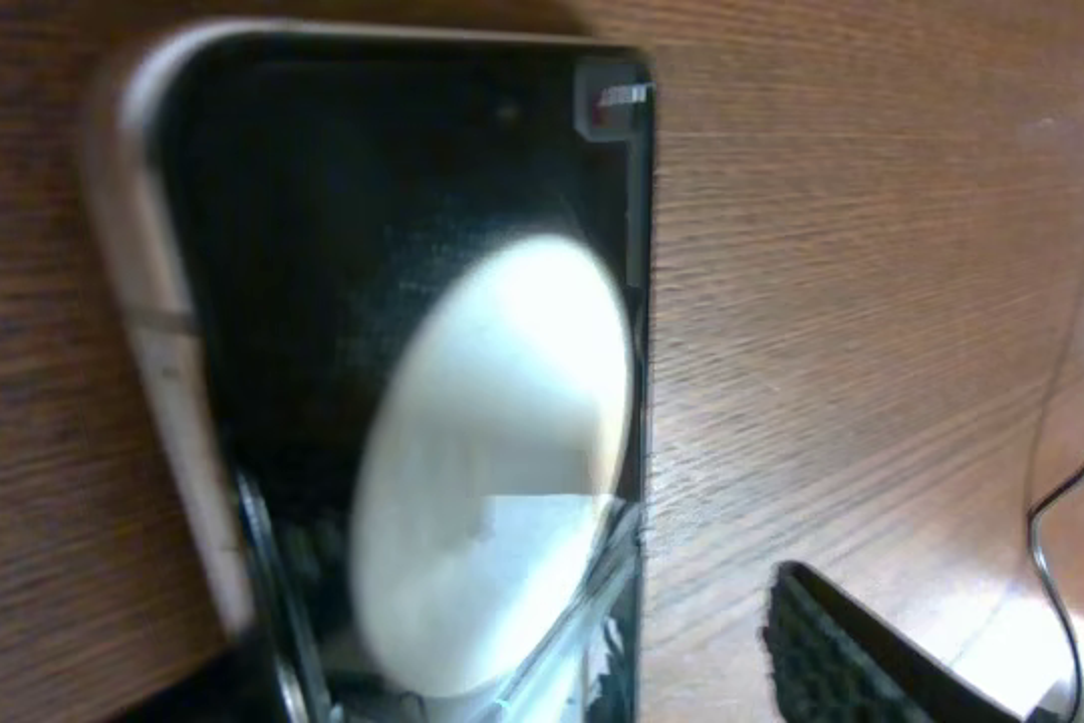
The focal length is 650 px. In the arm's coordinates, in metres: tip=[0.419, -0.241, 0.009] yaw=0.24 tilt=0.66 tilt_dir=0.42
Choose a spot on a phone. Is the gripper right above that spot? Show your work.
Phone: pixel (326, 159)
Going straight down, the gripper lands at: (559, 568)
Error right in the image ≈ -0.027 m
Error up in the image ≈ 0.060 m
Image right, in the arm's axes = (cos(yaw), sin(yaw)) = (cos(0.24), sin(0.24)) = (0.971, 0.238)
Image up, in the arm's axes = (-sin(yaw), cos(yaw)) = (-0.238, 0.971)
Move = error right · image right + error up · image up = -0.027 · (0.971, 0.238) + 0.060 · (-0.238, 0.971) = (-0.040, 0.052) m
Target = tip + move = (0.419, -0.241) + (-0.040, 0.052) = (0.379, -0.189) m
Distance to move = √((-0.040)² + 0.052²) = 0.066 m
Lined up (within 0.02 m)? 0.066 ≥ 0.02, so no
